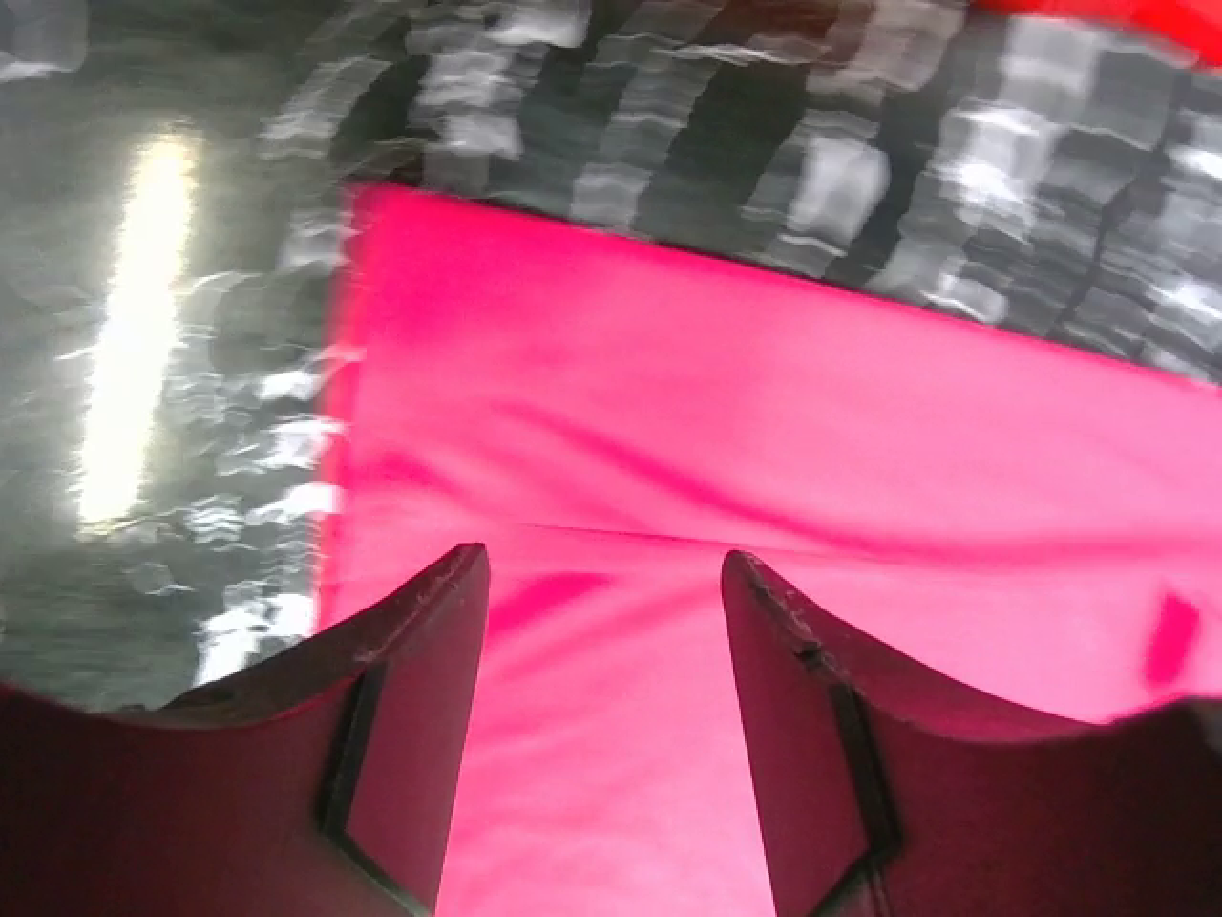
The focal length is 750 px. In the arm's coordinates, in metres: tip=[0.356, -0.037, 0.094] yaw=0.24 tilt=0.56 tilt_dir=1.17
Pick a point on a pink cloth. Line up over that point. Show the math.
Pink cloth: at (613, 411)
Where the gripper would land: (510, 425)
Gap right in the image ≈ 0.032 m
Gap up in the image ≈ 0.000 m
Image right, in the arm's axes = (cos(yaw), sin(yaw)) = (cos(0.24), sin(0.24)) = (0.971, 0.238)
Image up, in the arm's axes = (-sin(yaw), cos(yaw)) = (-0.238, 0.971)
Move = gap right * image right + gap up * image up = 0.032 * (0.971, 0.238) + 0.000 * (-0.238, 0.971) = (0.031, 0.008) m
Target = tip + move = (0.356, -0.037) + (0.031, 0.008) = (0.387, -0.029) m
Length of the move = sqrt(0.031^2 + 0.008^2) = 0.032 m
Already lined up (within 0.02 m)? 0.032 >= 0.02, so no
